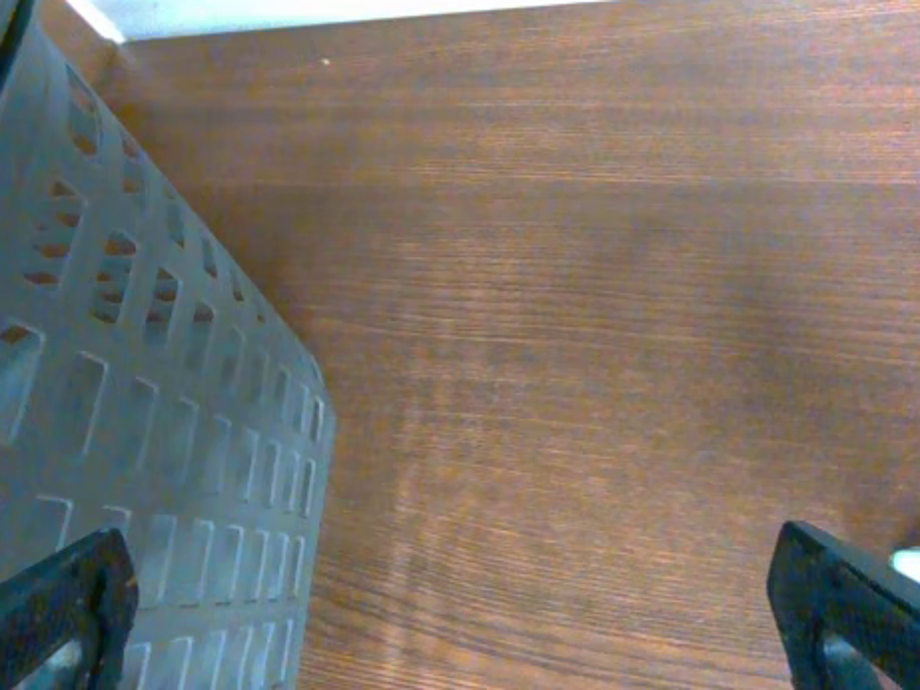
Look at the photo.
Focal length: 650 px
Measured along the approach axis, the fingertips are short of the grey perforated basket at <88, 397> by 6.9 cm.
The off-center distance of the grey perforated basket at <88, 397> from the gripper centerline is 9.3 cm left.
